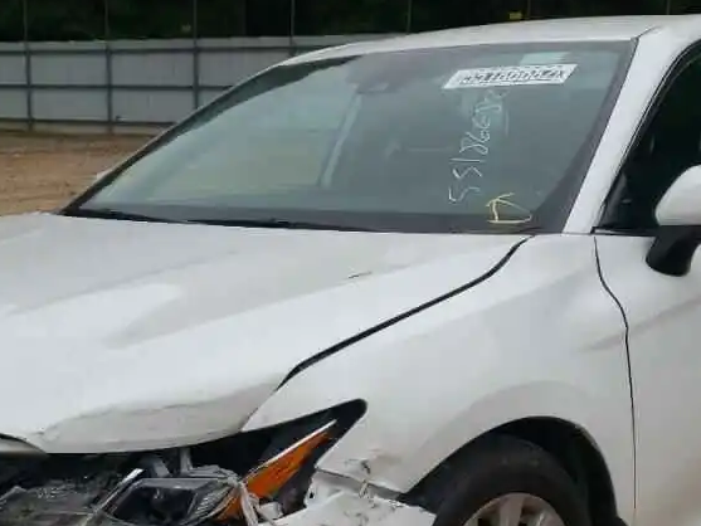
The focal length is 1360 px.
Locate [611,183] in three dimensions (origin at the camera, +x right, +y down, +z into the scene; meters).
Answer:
(0.57, -0.17, 3.01)

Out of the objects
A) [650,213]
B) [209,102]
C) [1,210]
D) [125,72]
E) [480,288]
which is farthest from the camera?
[125,72]

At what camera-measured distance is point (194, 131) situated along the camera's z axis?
387 centimetres

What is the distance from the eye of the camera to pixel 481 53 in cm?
360

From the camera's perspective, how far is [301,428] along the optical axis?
2184 millimetres

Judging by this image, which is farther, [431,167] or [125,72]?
[125,72]

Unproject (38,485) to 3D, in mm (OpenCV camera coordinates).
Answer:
(-491, 349, 2091)

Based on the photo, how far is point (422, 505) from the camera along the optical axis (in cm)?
230

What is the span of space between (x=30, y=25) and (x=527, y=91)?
29527 mm

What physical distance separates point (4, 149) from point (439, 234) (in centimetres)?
2135

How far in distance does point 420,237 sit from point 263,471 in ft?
2.98

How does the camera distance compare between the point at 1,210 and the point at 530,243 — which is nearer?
the point at 530,243

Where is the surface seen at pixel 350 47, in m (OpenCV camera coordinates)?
(0.00, -0.63, 4.01)

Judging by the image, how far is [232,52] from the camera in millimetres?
24755

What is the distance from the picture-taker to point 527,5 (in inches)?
979

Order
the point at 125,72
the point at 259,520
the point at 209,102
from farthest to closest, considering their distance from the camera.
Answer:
the point at 125,72, the point at 209,102, the point at 259,520

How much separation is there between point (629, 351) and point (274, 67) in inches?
70.5

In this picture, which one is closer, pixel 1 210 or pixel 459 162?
pixel 459 162

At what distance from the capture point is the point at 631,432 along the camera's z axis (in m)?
2.81

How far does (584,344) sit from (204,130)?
1546mm

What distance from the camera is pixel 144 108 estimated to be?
2616cm

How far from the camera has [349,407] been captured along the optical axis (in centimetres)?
222

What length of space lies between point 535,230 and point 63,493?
48.4 inches
